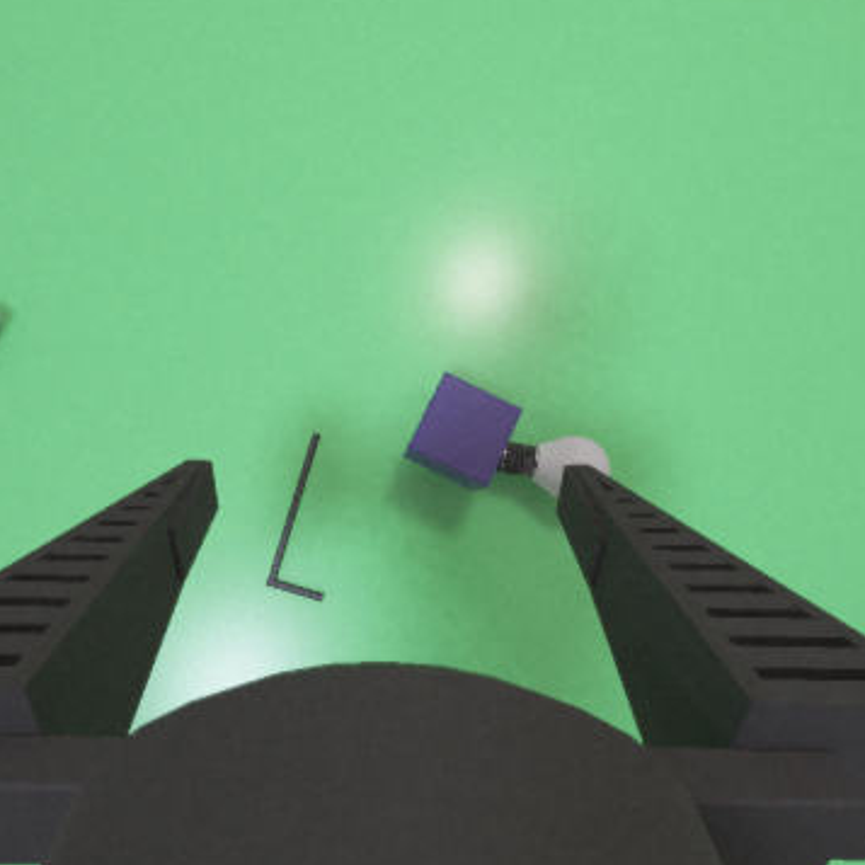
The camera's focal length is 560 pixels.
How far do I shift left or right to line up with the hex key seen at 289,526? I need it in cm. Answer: 3.4 centimeters to the left
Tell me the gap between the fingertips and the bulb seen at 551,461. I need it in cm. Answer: 8.4 centimeters
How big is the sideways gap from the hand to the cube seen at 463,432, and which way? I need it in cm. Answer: 2.4 centimeters to the right
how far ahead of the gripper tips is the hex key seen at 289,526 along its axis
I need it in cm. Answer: 5.4 centimeters
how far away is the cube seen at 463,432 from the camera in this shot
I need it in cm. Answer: 17.7 centimeters
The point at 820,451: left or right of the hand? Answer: Right
